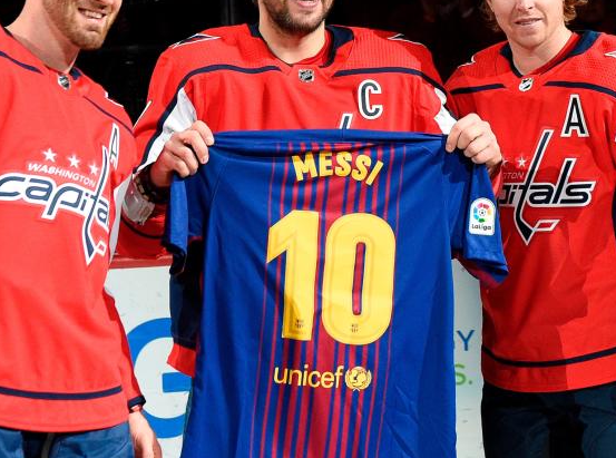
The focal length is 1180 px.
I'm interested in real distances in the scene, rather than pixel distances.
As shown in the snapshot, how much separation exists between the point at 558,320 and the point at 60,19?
1.15 meters

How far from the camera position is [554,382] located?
2.39 metres

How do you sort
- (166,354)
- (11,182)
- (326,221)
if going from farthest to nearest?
(166,354)
(326,221)
(11,182)

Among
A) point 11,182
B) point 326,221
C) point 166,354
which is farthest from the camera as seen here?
point 166,354

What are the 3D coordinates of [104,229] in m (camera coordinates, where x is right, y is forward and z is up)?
(-0.34, 1.98, 0.00)

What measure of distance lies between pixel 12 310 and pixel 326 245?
667 mm

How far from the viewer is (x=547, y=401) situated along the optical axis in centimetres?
243

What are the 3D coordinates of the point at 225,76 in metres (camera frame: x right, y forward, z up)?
(-0.16, 2.34, 0.30)

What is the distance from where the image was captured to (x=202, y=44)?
2.39 metres

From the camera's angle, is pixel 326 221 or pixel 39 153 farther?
pixel 326 221

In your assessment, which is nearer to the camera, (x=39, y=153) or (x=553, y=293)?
(x=39, y=153)

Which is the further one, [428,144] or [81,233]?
[428,144]

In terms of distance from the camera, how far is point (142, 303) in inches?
154

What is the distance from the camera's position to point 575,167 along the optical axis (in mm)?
2406

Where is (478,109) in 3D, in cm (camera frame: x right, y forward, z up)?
(36, 251, 25)

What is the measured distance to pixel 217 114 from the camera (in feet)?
7.70

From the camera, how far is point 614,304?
7.86 ft

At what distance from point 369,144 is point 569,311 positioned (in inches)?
21.4

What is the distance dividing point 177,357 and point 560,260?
0.79 m

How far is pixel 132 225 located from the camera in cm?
232

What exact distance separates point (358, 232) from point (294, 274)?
145mm

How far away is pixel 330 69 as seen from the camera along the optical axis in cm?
236

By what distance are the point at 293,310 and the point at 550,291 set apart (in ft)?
1.80
